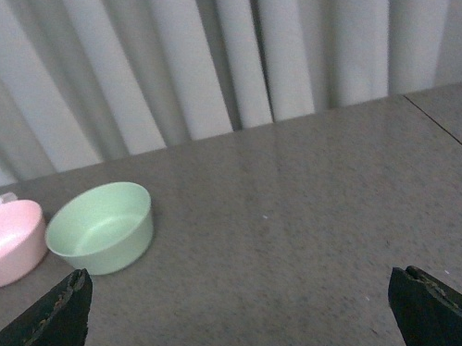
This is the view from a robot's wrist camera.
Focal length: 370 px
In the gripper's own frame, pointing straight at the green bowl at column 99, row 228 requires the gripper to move down.
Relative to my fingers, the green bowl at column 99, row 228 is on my left.
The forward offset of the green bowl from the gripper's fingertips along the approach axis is 307 mm.
